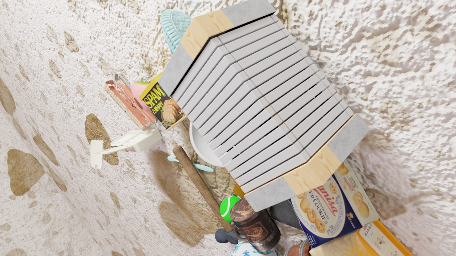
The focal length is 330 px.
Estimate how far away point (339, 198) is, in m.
0.55
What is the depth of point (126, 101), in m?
0.89
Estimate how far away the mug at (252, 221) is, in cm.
76.8
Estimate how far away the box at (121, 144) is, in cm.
92.9
